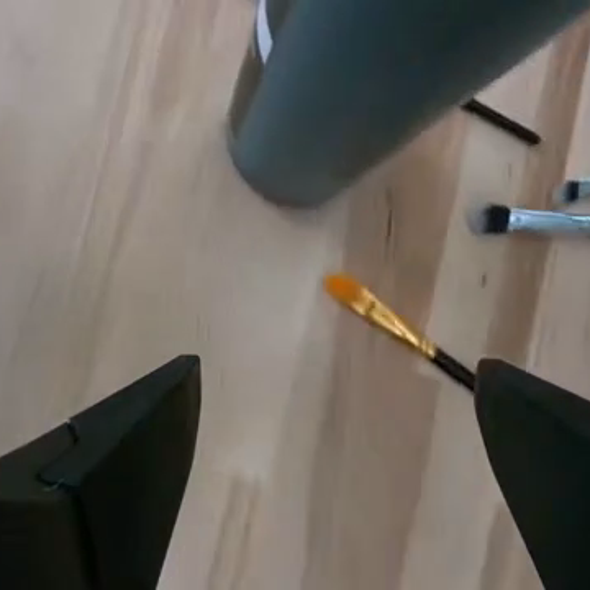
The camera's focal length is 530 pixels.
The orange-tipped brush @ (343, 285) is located 8.1 cm from the end effector's fingertips.
